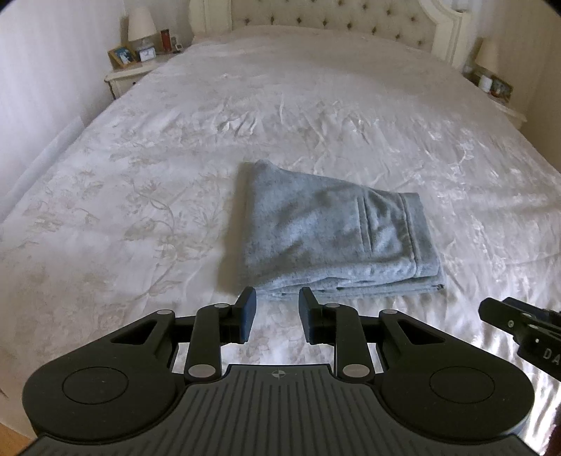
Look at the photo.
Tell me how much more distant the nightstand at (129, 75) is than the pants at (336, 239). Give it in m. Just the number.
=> 0.868
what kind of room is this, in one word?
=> bedroom
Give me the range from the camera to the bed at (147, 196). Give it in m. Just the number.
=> 0.421
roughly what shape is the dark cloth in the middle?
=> it's roughly a rectangle with uneven edges.
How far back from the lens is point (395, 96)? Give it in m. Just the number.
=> 0.739
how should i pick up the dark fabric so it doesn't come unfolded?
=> grip all the layers together and lift it slowly, supporting it from underneath if you can.
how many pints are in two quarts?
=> four pints
